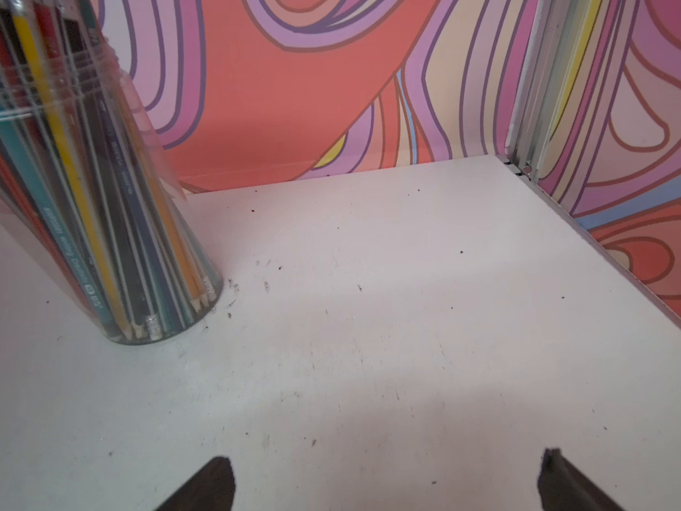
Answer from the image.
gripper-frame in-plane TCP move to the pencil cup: 5.7 in to the left; 3.1 in up
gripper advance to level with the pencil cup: 3.8 in
